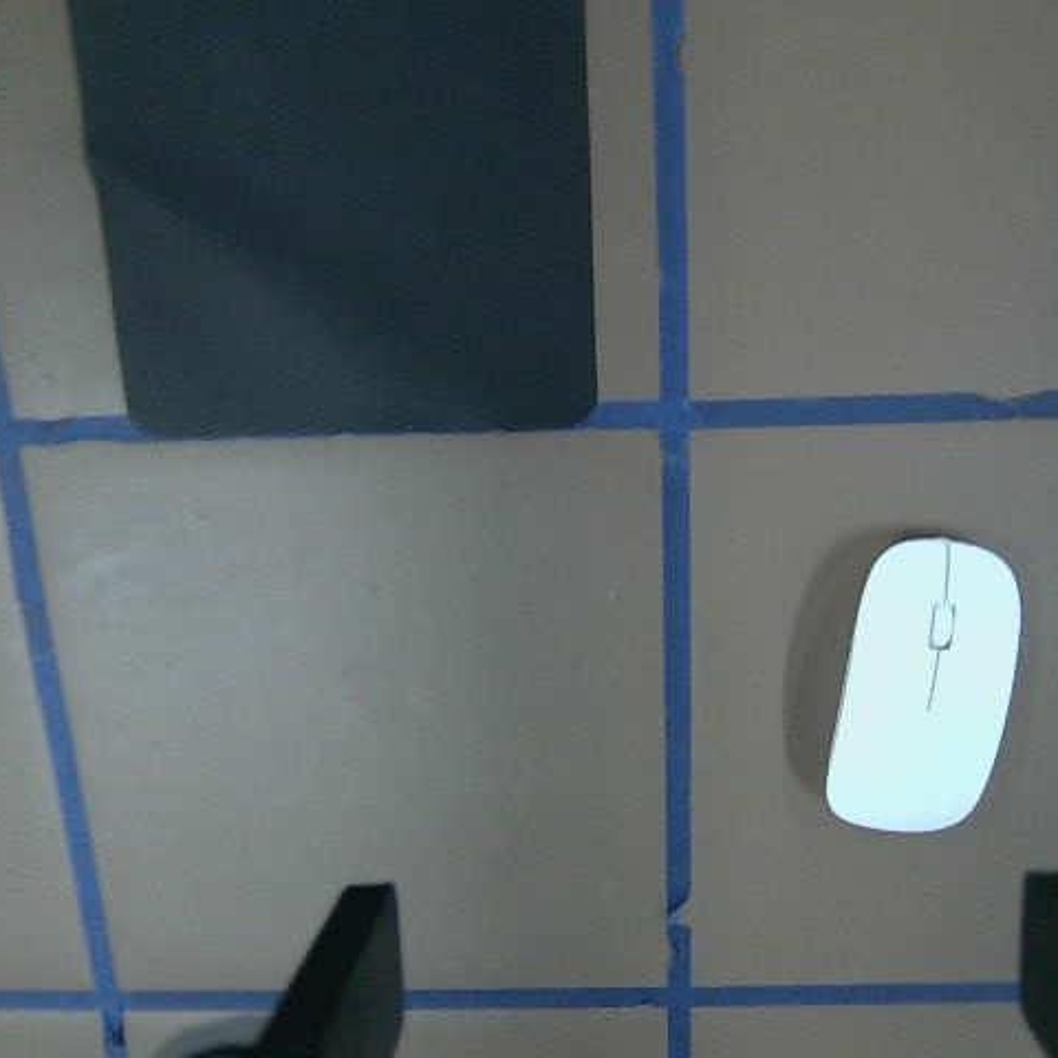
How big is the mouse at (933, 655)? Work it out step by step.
Real span ≈ 11.0 cm
Edge pixels: (900, 831), (955, 541)
Apparent span = √((955 - 900)² + (831 - 541)²) = 295 px
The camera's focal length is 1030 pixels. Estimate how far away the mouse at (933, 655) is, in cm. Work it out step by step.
Depth = focal length · real span / apparent span = 1030 · 11.0 / 295 = 38.4 cm
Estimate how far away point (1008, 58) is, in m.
0.315
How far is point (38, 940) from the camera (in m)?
0.412
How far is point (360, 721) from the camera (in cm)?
38.2
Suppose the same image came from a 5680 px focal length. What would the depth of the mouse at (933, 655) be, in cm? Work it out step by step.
Depth = focal length · real span / apparent span = 5680 · 11.0 / 295 = 211.8 cm
